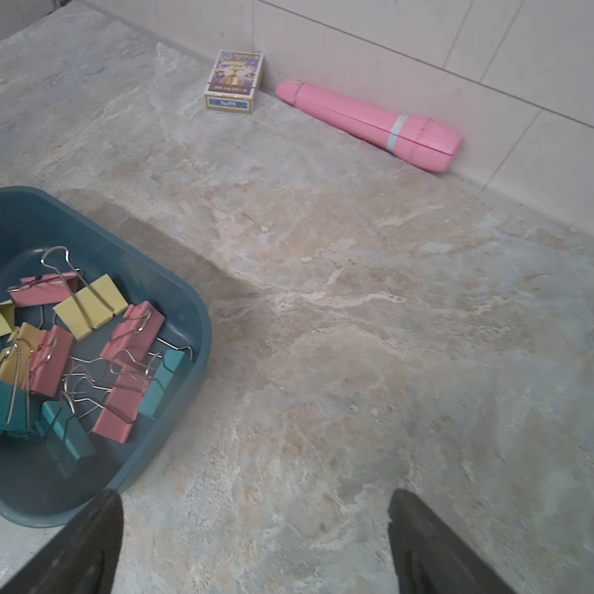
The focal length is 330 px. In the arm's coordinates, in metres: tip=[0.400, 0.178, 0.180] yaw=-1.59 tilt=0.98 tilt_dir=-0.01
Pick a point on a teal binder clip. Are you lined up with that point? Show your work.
Teal binder clip: at (175, 362)
Where the gripper would land if it went straight down: (260, 513)
Offset right in the image ≈ -0.066 m
Offset up in the image ≈ 0.095 m
Image right, in the arm's axes = (cos(yaw), sin(yaw)) = (cos(-1.59), sin(-1.59)) = (-0.019, -1.000)
Image up, in the arm's axes = (-sin(yaw), cos(yaw)) = (1.000, -0.019)
Move = offset right · image right + offset up · image up = -0.066 · (-0.019, -1.000) + 0.095 · (1.000, -0.019) = (0.096, 0.064) m
Target = tip + move = (0.400, 0.178) + (0.096, 0.064) = (0.496, 0.242) m
Length of the move = √(0.096² + 0.064²) = 0.115 m
Lined up (within 0.02 m)? 0.115 ≥ 0.02, so no
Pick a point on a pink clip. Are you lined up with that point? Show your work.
Pink clip: at (53, 353)
Where the gripper would land if it went straight down: (260, 513)
Offset right in the image ≈ -0.166 m
Offset up in the image ≈ 0.103 m
Image right, in the arm's axes = (cos(yaw), sin(yaw)) = (cos(-1.59), sin(-1.59)) = (-0.019, -1.000)
Image up, in the arm's axes = (-sin(yaw), cos(yaw)) = (1.000, -0.019)
Move = offset right · image right + offset up · image up = -0.166 · (-0.019, -1.000) + 0.103 · (1.000, -0.019) = (0.106, 0.164) m
Target = tip + move = (0.400, 0.178) + (0.106, 0.164) = (0.506, 0.342) m
Length of the move = √(0.106² + 0.164²) = 0.195 m
Lined up (within 0.02 m)? 0.195 ≥ 0.02, so no
